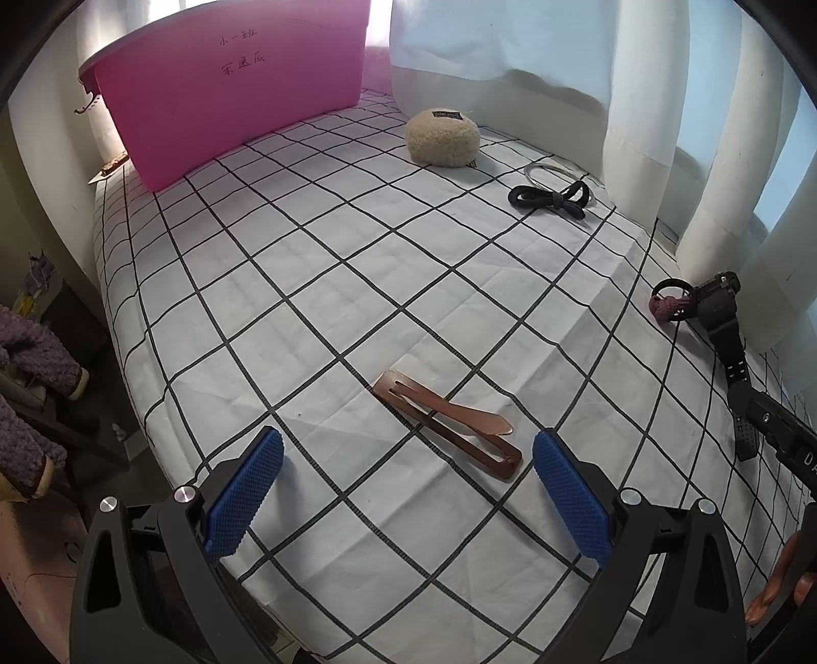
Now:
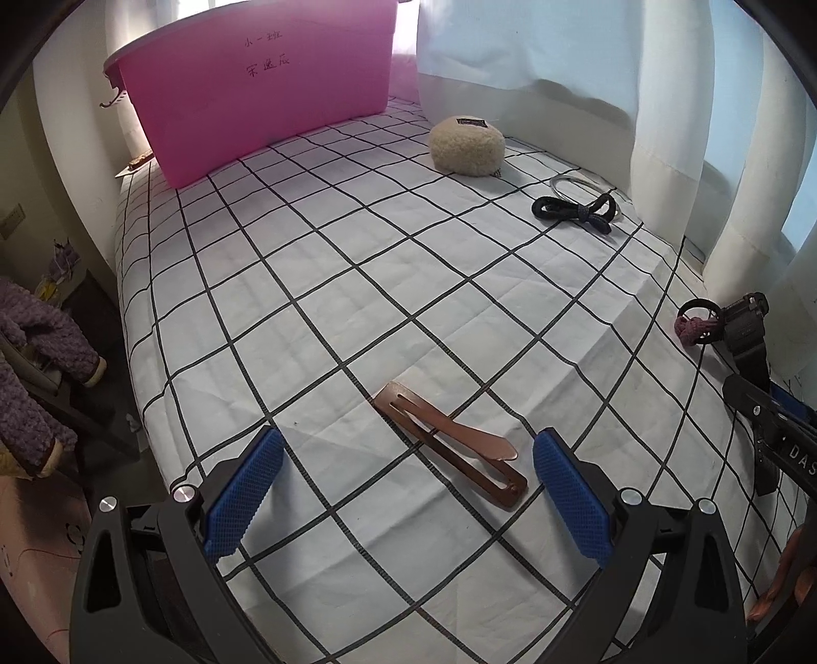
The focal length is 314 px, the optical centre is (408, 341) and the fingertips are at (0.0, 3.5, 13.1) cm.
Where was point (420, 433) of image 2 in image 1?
[419, 415]
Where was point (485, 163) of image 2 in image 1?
[462, 154]
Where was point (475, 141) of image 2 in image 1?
[451, 134]
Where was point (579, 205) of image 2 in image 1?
[554, 192]
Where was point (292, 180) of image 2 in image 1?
[272, 177]
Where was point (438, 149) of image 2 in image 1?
[416, 142]
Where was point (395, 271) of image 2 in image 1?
[381, 265]
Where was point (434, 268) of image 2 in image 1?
[419, 259]
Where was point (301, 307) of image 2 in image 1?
[293, 303]
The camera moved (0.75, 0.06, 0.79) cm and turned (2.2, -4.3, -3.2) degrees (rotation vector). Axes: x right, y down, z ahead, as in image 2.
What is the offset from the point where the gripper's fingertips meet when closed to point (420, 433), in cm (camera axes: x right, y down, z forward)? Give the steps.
Match in image 1: (419, 415)
Lens distortion: small
Corrected for the turn = (419, 415) rotated by (-2.2, 4.3, 3.2) degrees = (438, 429)
Parallax in x = 438 - 420 = 18 px
Pixels from centre = 438 - 408 = 30 px
Depth = (focal length * move right - pixels from centre * move ahead) / parallax = (314 * 0.75 - 30 * 0.79) / 18 = (235.5 - 23.7) / 18 = 211.8 / 18 = 11.8 cm
Right of the camera = (x - centre x) * depth / focal length = (420 - 408) * 11.8 / 314 = 0.5 cm
Down from the camera = (y - centre y) * depth / focal length = (433 - 341) * 11.8 / 314 = 3.5 cm
Offset = (right, down, depth) - fingertips = (0.5, 3.5, 11.8) - (0.0, 3.5, 13.1) = (0.5, 0.0, -1.3) cm
Is that point where the fingertips would close? yes
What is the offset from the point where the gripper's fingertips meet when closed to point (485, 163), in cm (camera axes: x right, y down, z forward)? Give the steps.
Match in image 1: (462, 154)
Lens distortion: too large to triangulate
Depth ≈ 21.8 cm
Right of the camera ≈ 6.2 cm
Down from the camera ≈ -14.3 cm
Offset = (right, down, depth) - fingertips = (6.2, -14.3, 21.8) - (0.0, 3.5, 13.1) = (6.2, -17.8, 8.7) cm
Is that point where the fingertips would close? no
